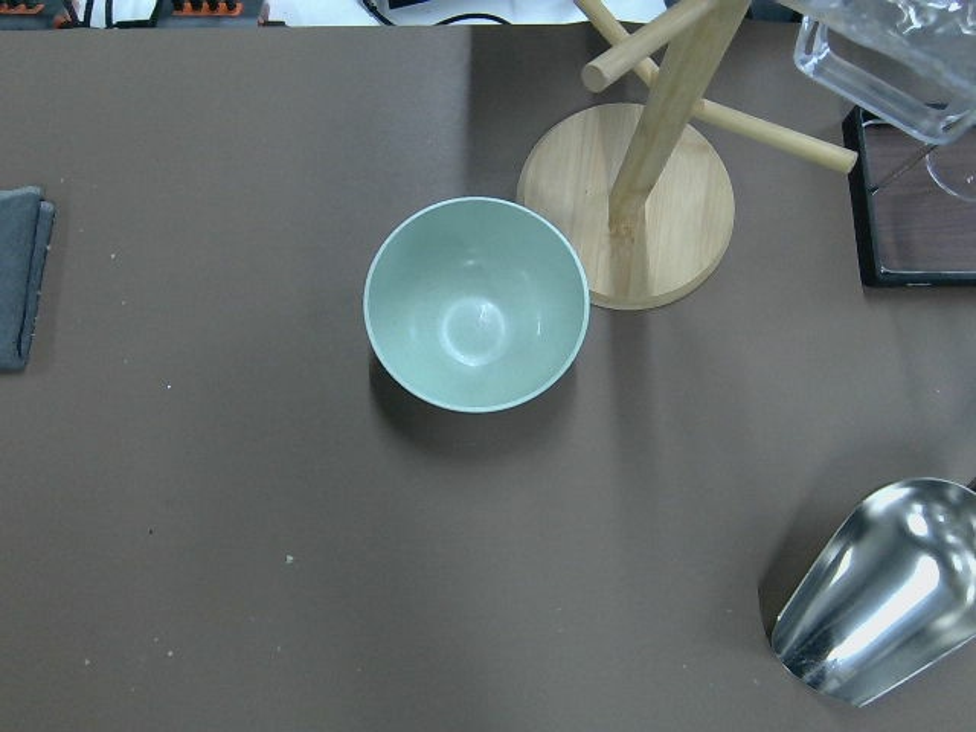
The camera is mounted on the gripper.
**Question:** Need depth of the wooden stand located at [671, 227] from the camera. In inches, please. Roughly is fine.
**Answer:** About 19 in.

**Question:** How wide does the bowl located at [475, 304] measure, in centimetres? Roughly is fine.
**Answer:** About 13 cm across.

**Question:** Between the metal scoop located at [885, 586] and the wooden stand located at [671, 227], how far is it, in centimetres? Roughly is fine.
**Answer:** I'd say 26 cm.

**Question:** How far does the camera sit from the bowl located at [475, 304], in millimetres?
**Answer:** It's roughly 468 mm from the lens.

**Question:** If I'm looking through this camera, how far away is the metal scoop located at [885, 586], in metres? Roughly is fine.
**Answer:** Approximately 0.43 m.

